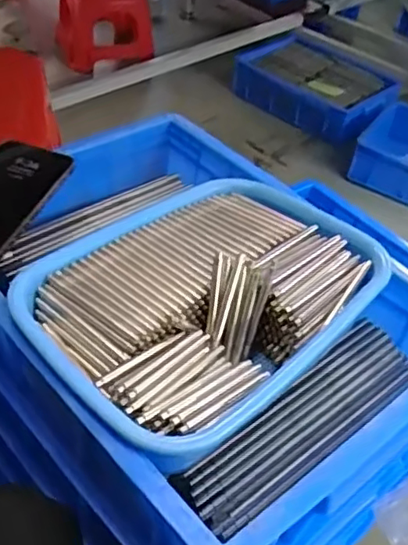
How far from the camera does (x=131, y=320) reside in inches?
17.84

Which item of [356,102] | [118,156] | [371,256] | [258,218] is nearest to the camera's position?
[371,256]

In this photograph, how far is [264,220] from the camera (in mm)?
561

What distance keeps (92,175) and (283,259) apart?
22.7cm

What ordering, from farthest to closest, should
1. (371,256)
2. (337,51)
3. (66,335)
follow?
1. (337,51)
2. (371,256)
3. (66,335)

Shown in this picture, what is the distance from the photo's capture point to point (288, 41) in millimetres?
1987

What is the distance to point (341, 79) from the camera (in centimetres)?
195.6

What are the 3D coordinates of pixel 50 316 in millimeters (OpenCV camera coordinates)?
(-116, 33, 459)

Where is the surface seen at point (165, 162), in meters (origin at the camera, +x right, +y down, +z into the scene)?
(-0.042, -0.119, 0.677)

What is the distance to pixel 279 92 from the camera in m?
1.752

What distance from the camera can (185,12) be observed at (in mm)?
2336

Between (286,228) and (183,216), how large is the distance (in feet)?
0.307

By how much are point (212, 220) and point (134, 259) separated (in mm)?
90

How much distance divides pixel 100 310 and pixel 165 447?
5.17 inches

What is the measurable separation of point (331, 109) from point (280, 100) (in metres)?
0.157

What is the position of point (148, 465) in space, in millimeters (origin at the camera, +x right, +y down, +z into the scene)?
(-34, 117, 363)

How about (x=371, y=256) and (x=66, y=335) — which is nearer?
(x=66, y=335)

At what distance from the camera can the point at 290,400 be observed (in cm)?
48.0

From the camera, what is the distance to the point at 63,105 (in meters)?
1.481

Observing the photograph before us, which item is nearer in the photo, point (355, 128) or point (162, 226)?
point (162, 226)

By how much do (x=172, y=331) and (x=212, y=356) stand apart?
3.5cm

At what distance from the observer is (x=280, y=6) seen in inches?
86.32

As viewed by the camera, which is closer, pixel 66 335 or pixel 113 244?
pixel 66 335
